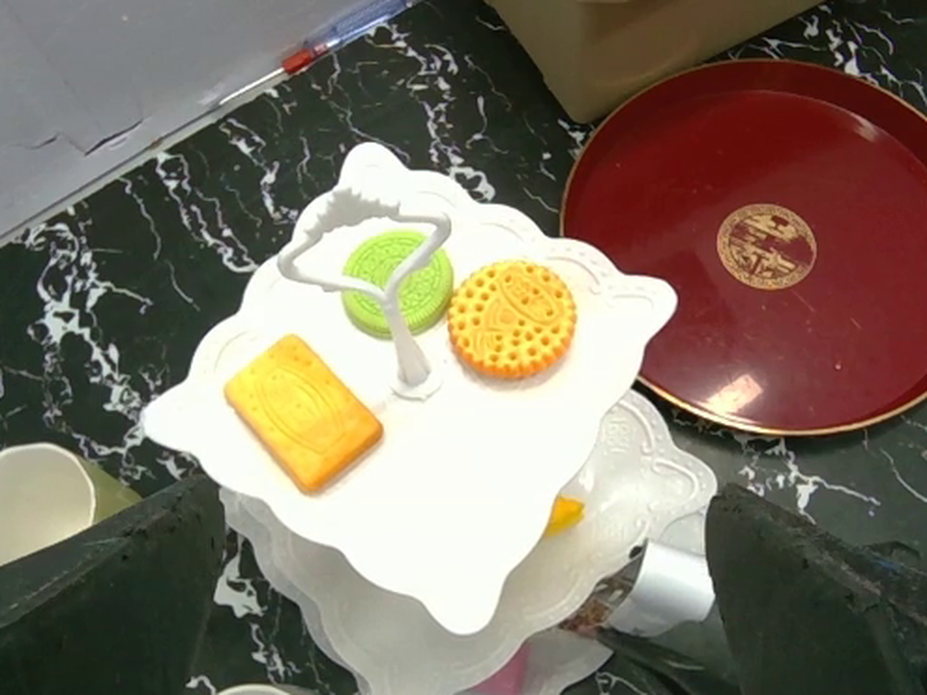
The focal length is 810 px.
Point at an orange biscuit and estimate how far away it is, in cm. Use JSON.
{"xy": [512, 317], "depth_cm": 29.7}
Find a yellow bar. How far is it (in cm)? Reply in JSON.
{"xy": [300, 409], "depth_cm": 29.3}
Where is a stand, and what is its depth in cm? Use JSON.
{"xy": [500, 443], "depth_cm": 28.9}
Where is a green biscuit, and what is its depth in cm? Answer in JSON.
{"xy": [396, 280], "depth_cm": 25.1}
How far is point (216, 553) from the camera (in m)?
0.146
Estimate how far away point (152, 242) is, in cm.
63.3
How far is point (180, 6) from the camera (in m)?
0.611
